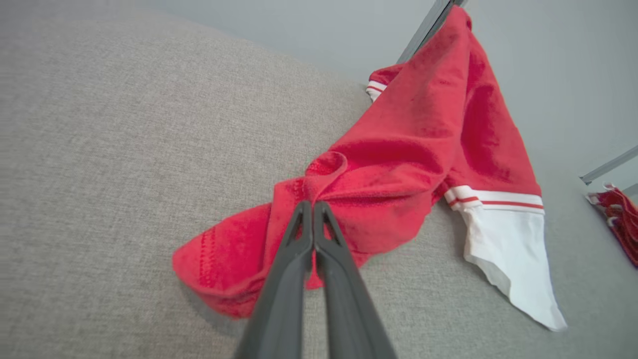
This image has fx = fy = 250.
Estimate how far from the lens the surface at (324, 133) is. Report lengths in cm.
Approx. 23.1 centimetres
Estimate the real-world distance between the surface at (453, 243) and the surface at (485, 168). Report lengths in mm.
Approx. 87 millimetres
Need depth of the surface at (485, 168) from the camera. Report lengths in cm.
Approx. 23.7 centimetres
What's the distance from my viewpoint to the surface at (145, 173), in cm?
Approx. 14.7 centimetres
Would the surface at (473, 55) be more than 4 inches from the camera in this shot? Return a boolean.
True
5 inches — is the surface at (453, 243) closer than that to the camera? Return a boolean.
False
